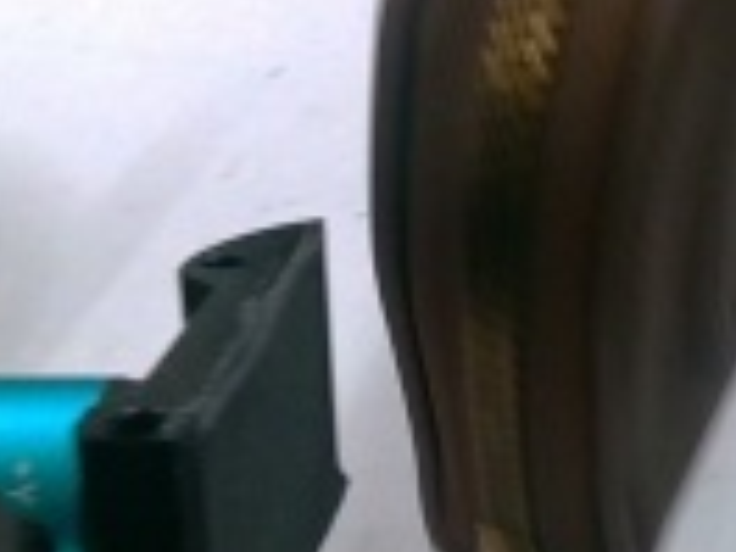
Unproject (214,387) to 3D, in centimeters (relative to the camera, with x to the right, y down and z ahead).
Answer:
(-1.0, 0.8, 8.5)

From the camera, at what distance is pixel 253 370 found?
0.294ft

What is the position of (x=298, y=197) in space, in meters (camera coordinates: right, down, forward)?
(-0.018, -0.022, 0.344)

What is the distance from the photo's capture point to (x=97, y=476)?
0.081 m

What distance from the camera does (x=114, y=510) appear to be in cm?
8.1

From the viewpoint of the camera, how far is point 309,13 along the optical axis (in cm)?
43.7

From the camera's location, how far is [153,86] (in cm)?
39.5

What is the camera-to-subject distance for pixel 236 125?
1.234 ft

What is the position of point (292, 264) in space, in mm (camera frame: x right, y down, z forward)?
(-6, -1, 103)

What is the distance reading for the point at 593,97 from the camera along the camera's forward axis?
11.5 centimetres

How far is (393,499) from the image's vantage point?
0.253 meters

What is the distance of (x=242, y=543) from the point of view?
0.088m
